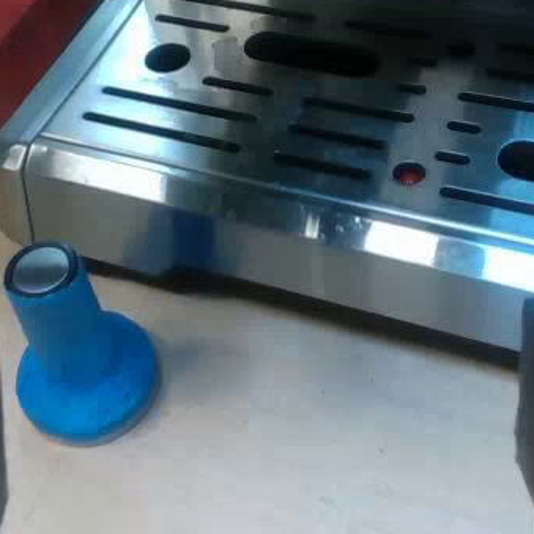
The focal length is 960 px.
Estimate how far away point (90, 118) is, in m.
0.371
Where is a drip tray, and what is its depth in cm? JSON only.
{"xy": [421, 170], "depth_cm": 32.7}
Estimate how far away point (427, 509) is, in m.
0.300
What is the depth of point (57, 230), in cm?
37.0
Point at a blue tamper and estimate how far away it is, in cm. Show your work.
Location: (89, 361)
Edges: (26, 348), (146, 335)
Span in the image = √((146 - 26)² + (348 - 335)²) = 121 px
True span ≈ 4.3 cm
Depth = focal length × true span / span in the image = 960 × 4.3 / 121 = 34.1 cm
